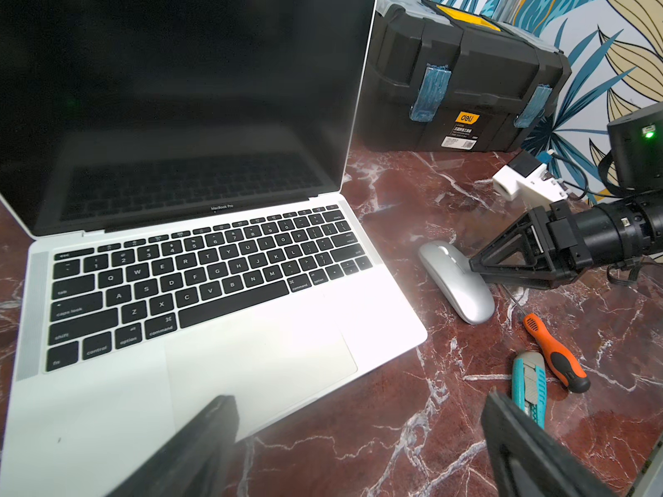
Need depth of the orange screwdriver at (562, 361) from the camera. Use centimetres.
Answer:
About 29.7 cm
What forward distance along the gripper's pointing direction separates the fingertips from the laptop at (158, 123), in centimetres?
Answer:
About 18.5 cm
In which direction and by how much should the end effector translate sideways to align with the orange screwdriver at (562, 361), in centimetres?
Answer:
Right 21.7 cm
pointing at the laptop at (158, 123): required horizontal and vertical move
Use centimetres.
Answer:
Left 16.5 cm and up 7.0 cm
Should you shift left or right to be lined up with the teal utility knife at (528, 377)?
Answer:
Right
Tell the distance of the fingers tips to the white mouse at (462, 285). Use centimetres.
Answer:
About 26.0 cm
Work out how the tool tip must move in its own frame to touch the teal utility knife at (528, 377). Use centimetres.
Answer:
Right 17.1 cm, down 14.8 cm and forward 13.1 cm
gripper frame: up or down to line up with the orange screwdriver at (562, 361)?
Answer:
Down
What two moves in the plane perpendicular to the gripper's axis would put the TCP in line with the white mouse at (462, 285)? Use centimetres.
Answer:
Right 12.1 cm and down 9.7 cm
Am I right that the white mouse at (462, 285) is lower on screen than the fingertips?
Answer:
No
